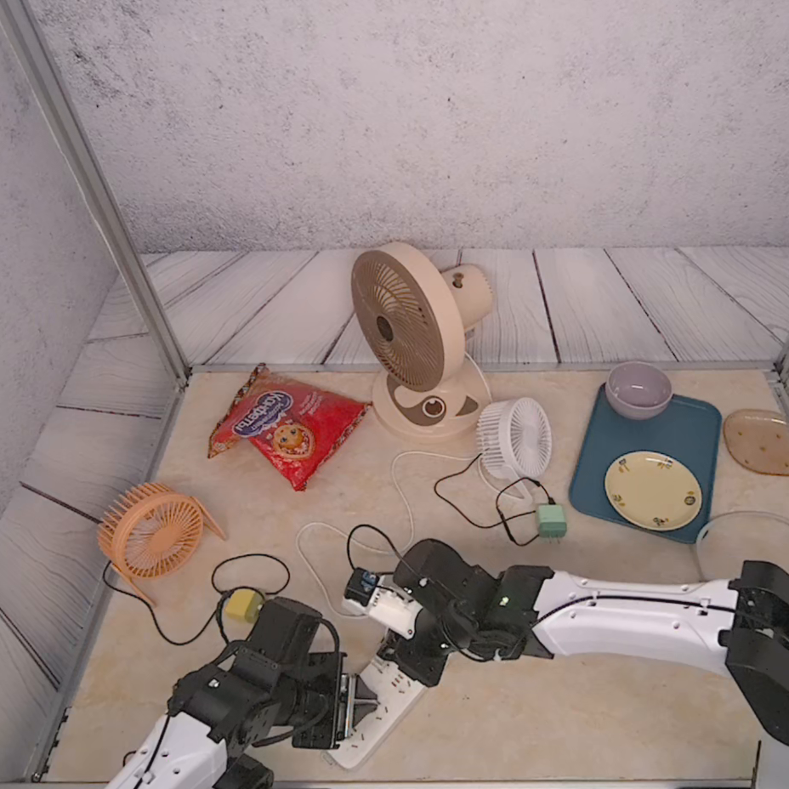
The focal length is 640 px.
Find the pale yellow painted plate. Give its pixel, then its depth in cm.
(649, 490), 103.2 cm
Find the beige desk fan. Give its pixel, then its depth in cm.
(419, 318), 92.4 cm
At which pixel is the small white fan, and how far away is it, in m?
(515, 436), 0.985 m
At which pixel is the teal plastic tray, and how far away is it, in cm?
(687, 428), 114.0 cm
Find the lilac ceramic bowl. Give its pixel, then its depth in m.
(636, 392), 1.153 m
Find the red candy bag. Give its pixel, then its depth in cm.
(302, 431), 106.1 cm
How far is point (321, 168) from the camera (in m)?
0.974
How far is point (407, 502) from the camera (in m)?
1.036
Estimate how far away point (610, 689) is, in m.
0.853
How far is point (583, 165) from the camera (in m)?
0.971
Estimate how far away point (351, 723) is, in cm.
72.2
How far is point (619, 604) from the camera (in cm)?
54.4
